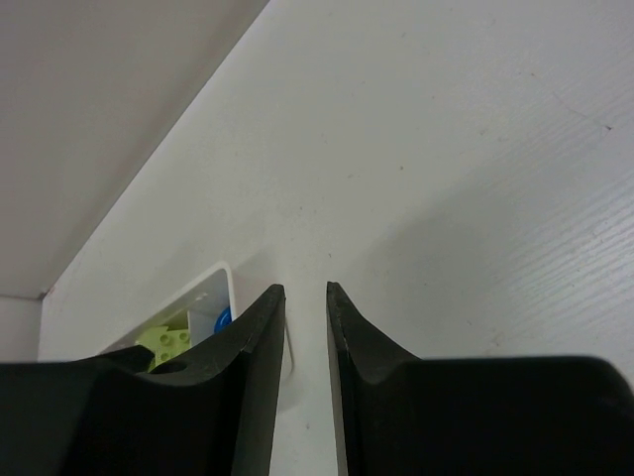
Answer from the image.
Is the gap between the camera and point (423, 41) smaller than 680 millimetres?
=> yes
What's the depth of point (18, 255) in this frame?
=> 728 millimetres
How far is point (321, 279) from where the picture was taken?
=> 316 millimetres
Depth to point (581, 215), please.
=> 207 millimetres
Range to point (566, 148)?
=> 219 millimetres
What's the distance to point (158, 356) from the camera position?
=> 332 millimetres
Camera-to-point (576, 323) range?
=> 198 millimetres
